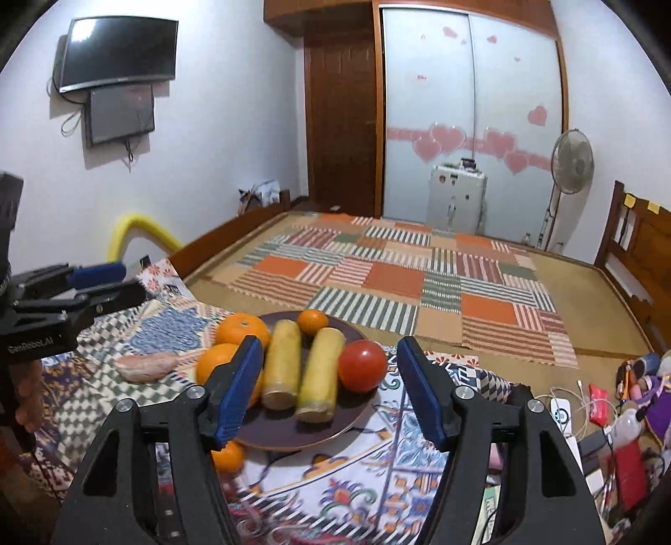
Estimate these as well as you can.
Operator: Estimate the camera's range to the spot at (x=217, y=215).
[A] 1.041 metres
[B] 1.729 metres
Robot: [B]
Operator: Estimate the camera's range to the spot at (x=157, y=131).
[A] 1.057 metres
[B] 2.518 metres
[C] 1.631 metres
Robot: [A]
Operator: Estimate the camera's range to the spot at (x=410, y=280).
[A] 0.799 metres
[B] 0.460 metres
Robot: [A]
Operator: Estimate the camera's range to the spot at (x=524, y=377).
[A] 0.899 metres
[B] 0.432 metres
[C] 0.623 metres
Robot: [B]
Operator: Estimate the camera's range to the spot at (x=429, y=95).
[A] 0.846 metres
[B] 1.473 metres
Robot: [B]
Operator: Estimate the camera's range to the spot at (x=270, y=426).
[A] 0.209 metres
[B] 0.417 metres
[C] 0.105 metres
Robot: [A]
